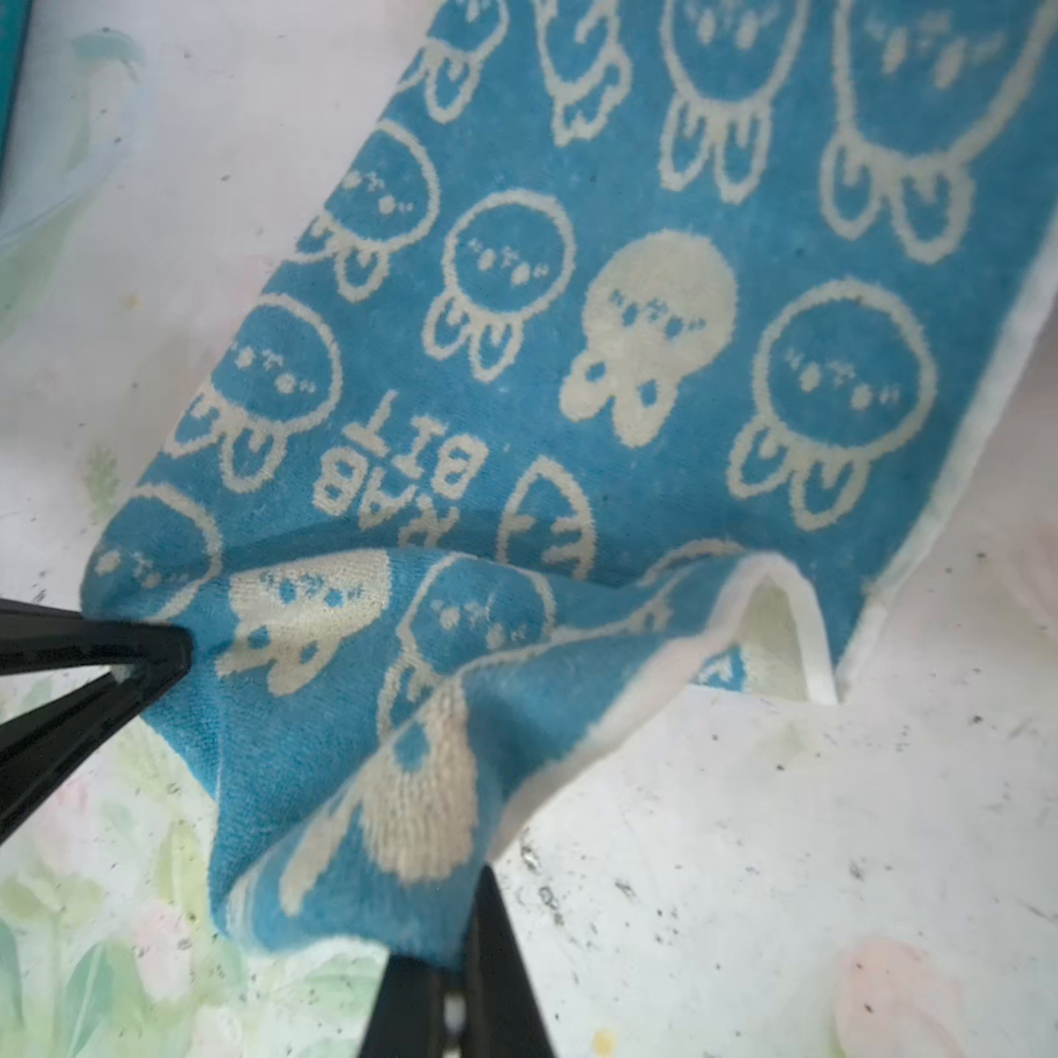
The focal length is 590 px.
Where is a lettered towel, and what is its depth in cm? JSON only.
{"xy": [572, 446], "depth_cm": 20.8}
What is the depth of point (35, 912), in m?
0.283
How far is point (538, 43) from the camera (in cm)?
21.8
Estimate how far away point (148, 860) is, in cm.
26.4
